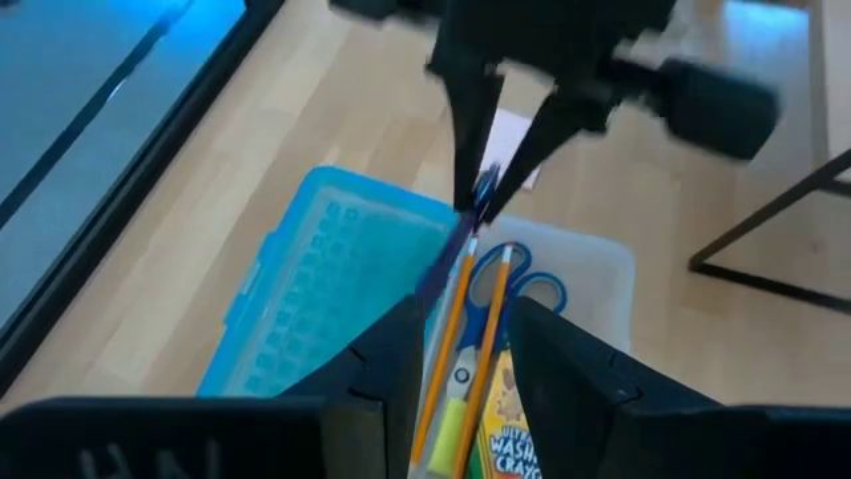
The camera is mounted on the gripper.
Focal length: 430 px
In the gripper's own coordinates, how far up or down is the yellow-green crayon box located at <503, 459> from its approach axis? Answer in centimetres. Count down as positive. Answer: 16.6
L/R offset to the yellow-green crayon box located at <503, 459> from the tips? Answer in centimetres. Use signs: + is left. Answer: -3.7
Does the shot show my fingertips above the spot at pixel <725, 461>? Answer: yes
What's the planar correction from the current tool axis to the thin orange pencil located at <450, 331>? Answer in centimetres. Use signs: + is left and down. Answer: [-0.5, 11.9]
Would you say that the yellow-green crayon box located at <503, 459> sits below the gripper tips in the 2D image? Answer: yes
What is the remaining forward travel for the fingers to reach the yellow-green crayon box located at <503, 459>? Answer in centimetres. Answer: 11.3
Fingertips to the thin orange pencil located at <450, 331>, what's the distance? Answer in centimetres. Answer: 22.4
